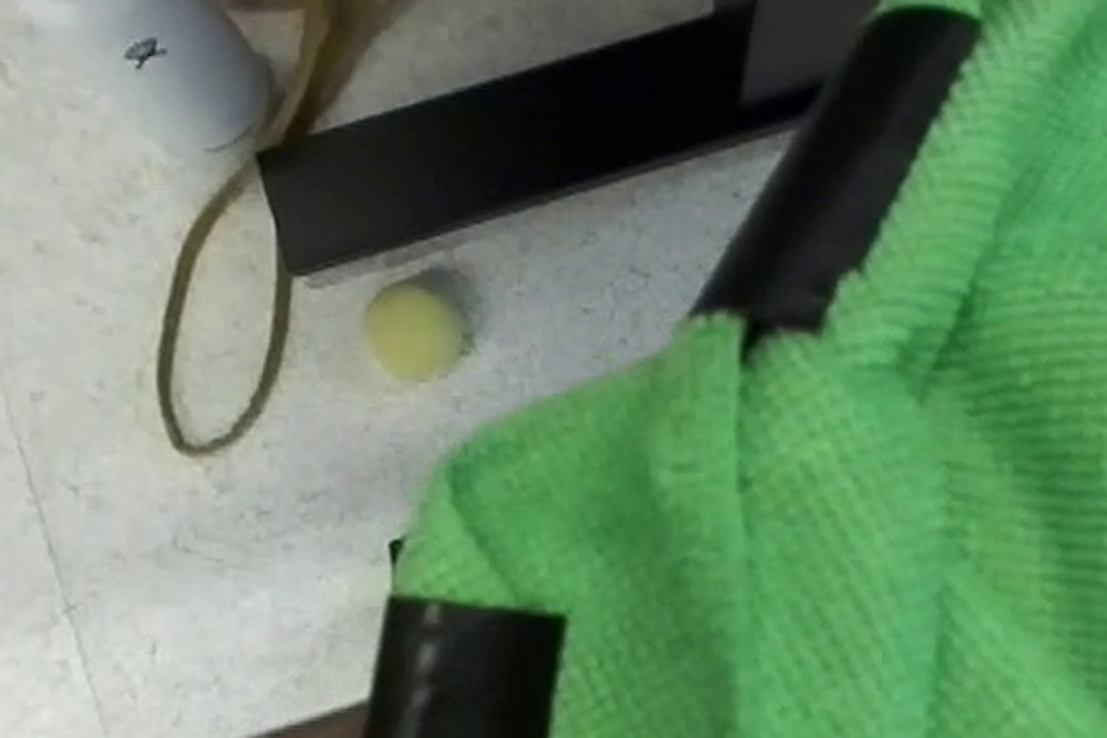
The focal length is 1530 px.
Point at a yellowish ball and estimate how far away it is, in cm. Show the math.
Position in the image: (417, 328)
Edges: (379, 292), (449, 369)
Span in pixels = √((449 − 379)² + (369 − 292)²) = 104 px
True span ≈ 5.7 cm
Distance from the camera = focal length × true span ÷ span in pixels = 1530 × 5.7 ÷ 104 = 83.9 cm
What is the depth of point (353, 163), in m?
0.818
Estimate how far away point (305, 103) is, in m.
0.823
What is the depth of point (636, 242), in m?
0.841
